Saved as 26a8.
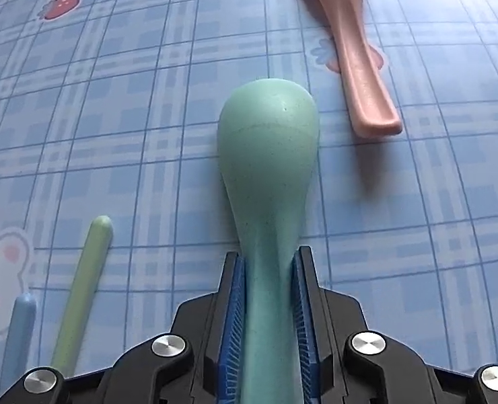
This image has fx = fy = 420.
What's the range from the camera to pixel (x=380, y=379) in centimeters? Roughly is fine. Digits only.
7
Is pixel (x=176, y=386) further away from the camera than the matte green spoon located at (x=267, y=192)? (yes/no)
No
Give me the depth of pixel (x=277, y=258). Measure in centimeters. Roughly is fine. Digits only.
12
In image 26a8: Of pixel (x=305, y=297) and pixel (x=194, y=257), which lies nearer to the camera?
pixel (x=305, y=297)
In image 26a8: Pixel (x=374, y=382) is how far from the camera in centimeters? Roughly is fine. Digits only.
7
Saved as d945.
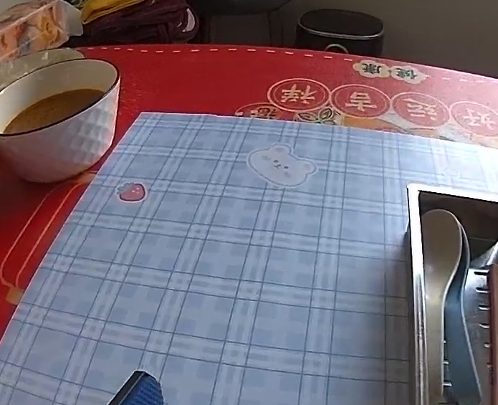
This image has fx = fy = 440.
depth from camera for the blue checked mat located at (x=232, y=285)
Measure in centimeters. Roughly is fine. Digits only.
30
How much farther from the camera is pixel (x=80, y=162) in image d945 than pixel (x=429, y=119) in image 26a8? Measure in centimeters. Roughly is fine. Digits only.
25
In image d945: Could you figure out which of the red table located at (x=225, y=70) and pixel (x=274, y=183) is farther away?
red table located at (x=225, y=70)
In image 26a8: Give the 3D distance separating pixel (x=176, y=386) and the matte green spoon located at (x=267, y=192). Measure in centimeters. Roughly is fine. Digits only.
7
